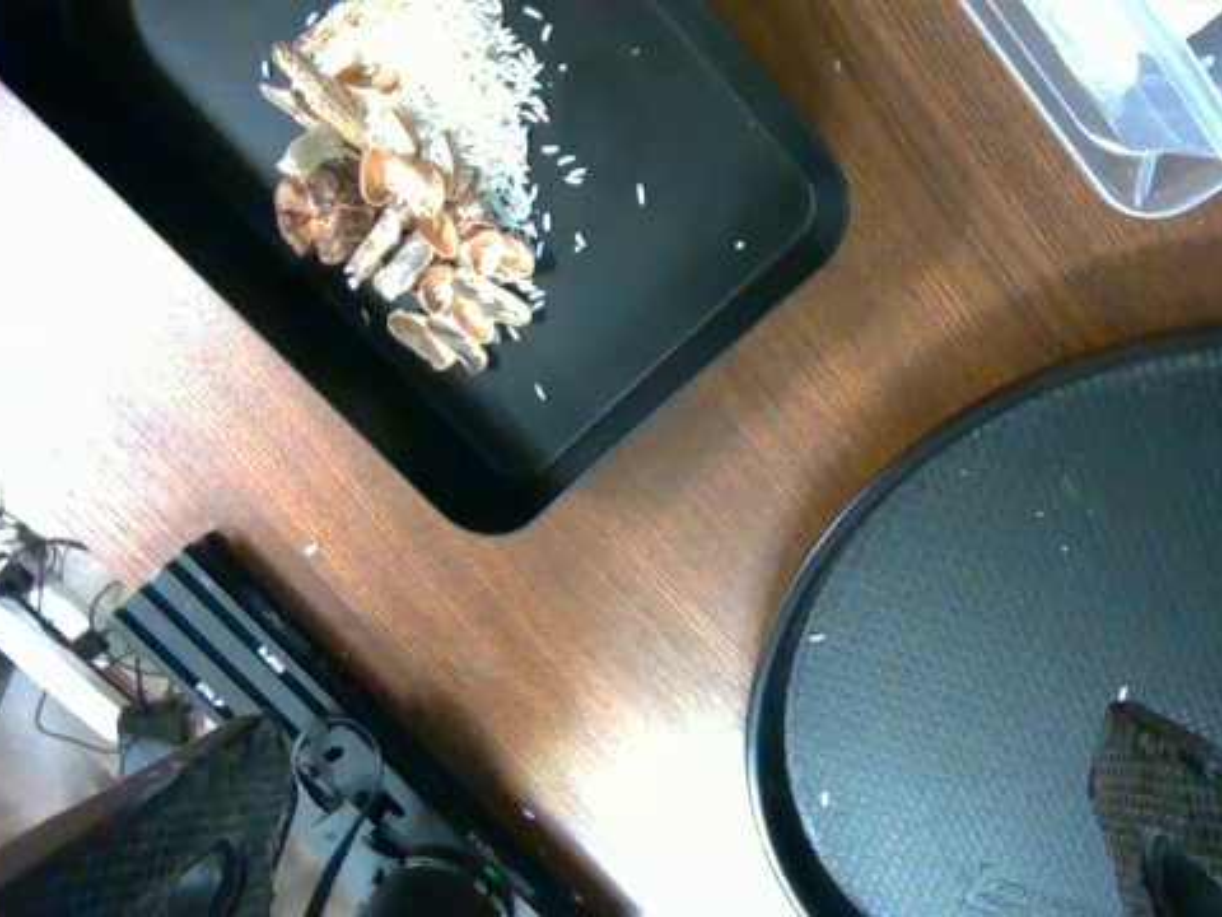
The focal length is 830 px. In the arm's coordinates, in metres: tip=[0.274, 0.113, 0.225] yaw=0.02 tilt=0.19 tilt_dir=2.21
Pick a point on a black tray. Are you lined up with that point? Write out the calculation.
Black tray: pixel (133, 72)
Going straight down, the gripper lands at: (765, 367)
Offset right in the image ≈ -0.241 m
Offset up in the image ≈ 0.106 m
Image right, in the arm's axes = (cos(yaw), sin(yaw)) = (cos(0.02), sin(0.02)) = (1.000, 0.020)
Image up, in the arm's axes = (-sin(yaw), cos(yaw)) = (-0.020, 1.000)
Move = offset right × image right + offset up × image up = -0.241 × (1.000, 0.020) + 0.106 × (-0.020, 1.000) = (-0.243, 0.101) m
New position = tip + move = (0.274, 0.113) + (-0.243, 0.101) = (0.031, 0.214) m
Distance to move = √((-0.243)² + 0.101²) = 0.263 m
Lined up (within 0.02 m)? 0.263 ≥ 0.02, so no
